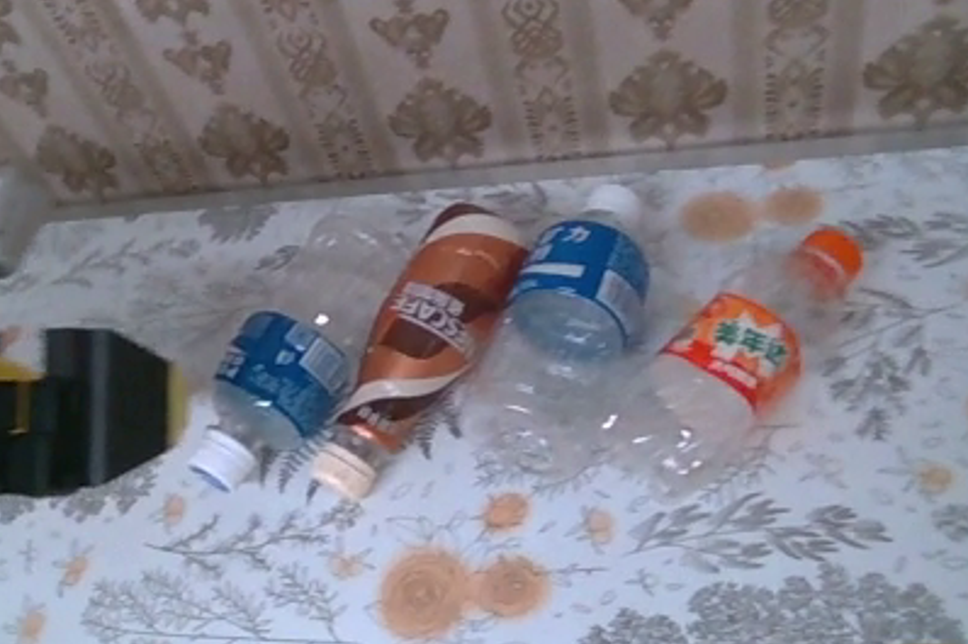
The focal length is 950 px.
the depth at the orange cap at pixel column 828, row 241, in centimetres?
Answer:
It's about 45.7 cm away.
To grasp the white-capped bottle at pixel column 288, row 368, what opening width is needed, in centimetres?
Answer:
I'd estimate 6.4 cm.
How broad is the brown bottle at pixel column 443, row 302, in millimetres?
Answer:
Roughly 51 mm.
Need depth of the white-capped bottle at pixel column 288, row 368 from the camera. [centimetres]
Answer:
Maybe 48.4 cm.
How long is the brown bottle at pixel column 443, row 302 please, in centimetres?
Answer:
16.4 cm, roughly.
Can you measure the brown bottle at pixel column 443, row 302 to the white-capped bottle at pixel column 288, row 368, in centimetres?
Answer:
They're about 8.6 cm apart.
